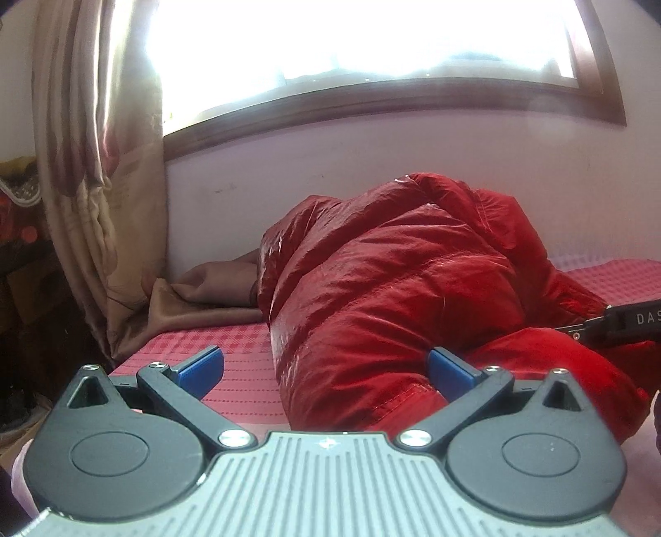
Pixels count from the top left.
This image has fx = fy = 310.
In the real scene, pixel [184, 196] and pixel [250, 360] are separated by 47.6 cm, point to point.
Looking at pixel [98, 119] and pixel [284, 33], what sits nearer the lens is pixel [98, 119].
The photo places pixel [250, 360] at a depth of 36.2 cm.
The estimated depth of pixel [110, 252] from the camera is 55.2 cm.
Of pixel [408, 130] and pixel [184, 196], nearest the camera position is pixel [408, 130].
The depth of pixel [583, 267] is 45.3 cm.
